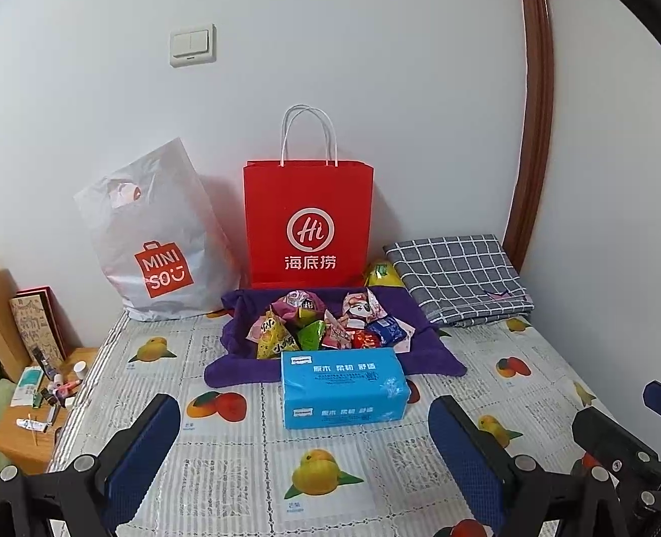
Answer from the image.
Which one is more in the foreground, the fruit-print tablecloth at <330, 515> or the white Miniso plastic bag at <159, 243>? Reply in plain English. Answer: In the comparison between the fruit-print tablecloth at <330, 515> and the white Miniso plastic bag at <159, 243>, the closer to the camera is the fruit-print tablecloth.
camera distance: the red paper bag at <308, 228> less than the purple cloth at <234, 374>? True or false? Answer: False.
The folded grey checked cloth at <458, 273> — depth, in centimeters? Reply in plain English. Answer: The estimated depth of the folded grey checked cloth at <458, 273> from the camera is 67.6 cm.
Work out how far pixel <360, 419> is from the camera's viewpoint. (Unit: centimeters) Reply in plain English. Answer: Pixel <360, 419> lies at roughly 35.2 cm from the camera.
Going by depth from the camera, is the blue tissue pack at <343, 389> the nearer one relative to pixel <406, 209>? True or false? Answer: True.
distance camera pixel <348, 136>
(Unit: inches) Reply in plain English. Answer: In this image, the depth of pixel <348, 136> is roughly 23.4 in.
